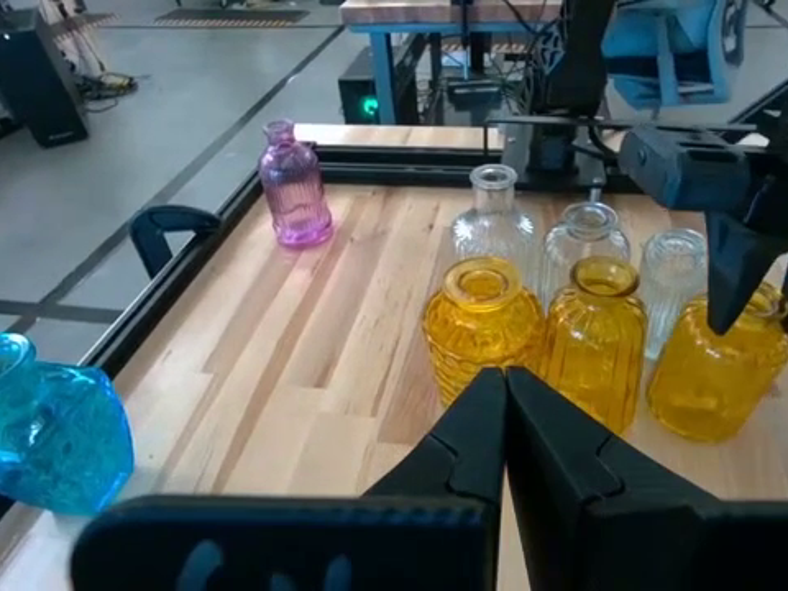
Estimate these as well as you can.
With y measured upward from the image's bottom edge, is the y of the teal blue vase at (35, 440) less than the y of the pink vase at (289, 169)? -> Yes
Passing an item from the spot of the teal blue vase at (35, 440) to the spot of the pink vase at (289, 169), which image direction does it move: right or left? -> Right
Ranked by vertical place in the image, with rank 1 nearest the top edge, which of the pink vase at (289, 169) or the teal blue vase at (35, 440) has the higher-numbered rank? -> The teal blue vase
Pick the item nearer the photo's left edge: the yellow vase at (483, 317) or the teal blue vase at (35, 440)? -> The teal blue vase
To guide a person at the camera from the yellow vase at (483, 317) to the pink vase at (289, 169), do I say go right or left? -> Left
